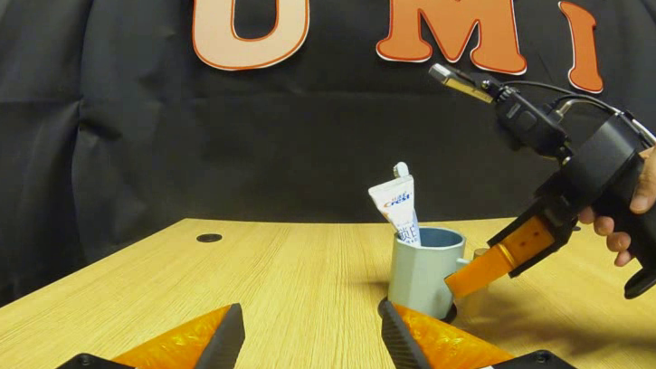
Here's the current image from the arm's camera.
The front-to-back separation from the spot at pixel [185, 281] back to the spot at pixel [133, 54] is 122 mm.
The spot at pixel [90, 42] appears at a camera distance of 423 mm.
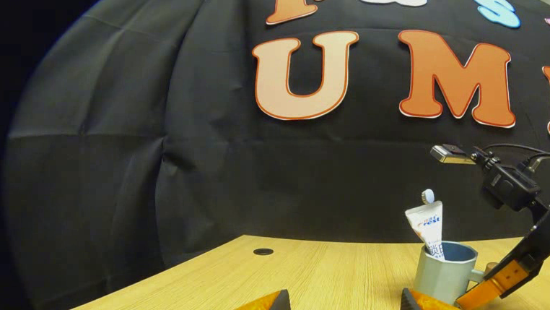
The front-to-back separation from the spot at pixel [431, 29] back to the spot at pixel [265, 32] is 211 mm.
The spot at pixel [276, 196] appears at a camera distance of 700 mm.
